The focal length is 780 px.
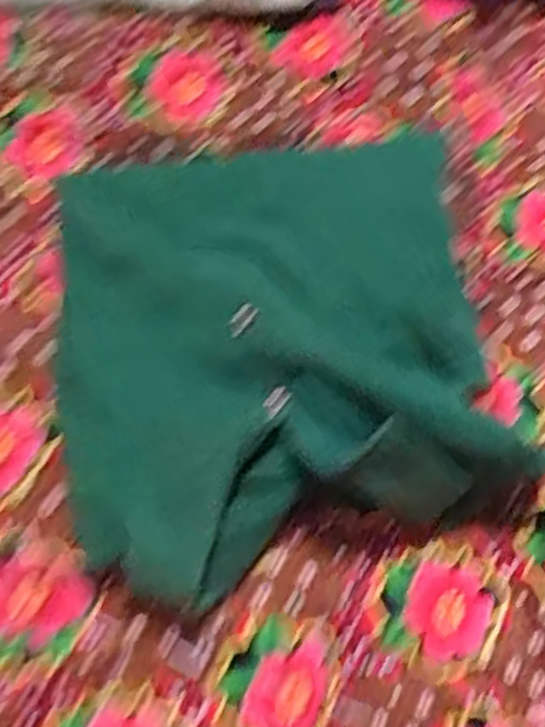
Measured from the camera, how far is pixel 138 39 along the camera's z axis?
0.576 meters

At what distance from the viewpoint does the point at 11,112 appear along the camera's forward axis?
58.2 cm

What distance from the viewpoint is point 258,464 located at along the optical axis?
0.447 metres

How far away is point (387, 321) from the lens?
0.483 m

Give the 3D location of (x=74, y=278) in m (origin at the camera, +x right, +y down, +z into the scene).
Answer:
(-0.130, -0.056, 0.521)

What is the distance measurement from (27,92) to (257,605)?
40.4cm

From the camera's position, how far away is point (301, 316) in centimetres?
47.2

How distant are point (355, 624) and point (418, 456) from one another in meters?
0.111

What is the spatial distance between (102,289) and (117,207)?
2.75 inches

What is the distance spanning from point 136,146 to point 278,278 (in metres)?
0.159

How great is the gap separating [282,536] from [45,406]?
0.174 m

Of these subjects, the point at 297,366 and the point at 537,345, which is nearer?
the point at 297,366

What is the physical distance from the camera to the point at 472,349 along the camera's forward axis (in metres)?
0.511

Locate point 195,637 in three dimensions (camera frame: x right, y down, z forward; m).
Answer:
(-0.045, 0.161, 0.465)

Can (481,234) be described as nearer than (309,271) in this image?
No

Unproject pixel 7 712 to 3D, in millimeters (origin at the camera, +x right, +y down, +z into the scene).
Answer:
(-148, 196, 451)

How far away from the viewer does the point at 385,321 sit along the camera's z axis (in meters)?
0.482

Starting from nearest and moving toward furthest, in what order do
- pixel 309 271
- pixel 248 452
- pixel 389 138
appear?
1. pixel 248 452
2. pixel 309 271
3. pixel 389 138

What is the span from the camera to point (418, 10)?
56.7 cm

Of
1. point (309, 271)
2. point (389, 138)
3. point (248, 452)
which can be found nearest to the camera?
point (248, 452)

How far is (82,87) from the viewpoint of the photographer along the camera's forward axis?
0.579 metres

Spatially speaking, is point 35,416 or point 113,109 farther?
point 113,109

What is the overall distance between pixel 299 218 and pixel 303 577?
0.231 meters
